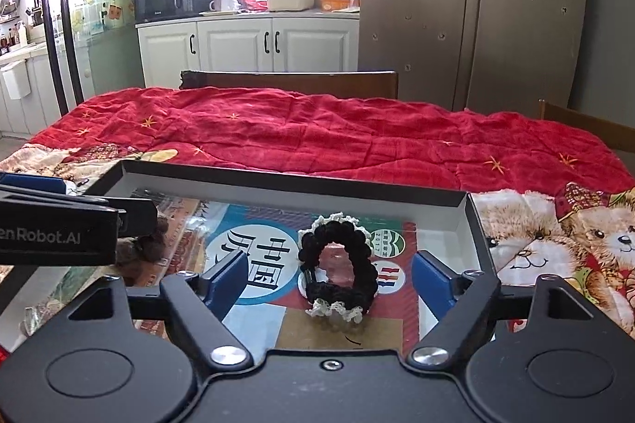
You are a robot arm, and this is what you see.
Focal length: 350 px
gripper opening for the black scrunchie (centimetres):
4.3
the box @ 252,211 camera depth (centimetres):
28.1
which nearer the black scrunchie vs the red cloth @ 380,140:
black scrunchie
